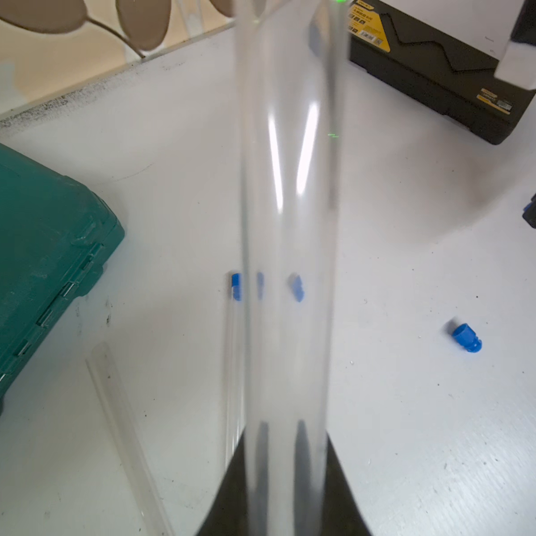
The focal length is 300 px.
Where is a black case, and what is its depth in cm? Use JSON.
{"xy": [430, 65], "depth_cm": 34.7}
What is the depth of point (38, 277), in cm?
21.9
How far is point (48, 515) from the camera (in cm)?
21.2
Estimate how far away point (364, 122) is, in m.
0.347
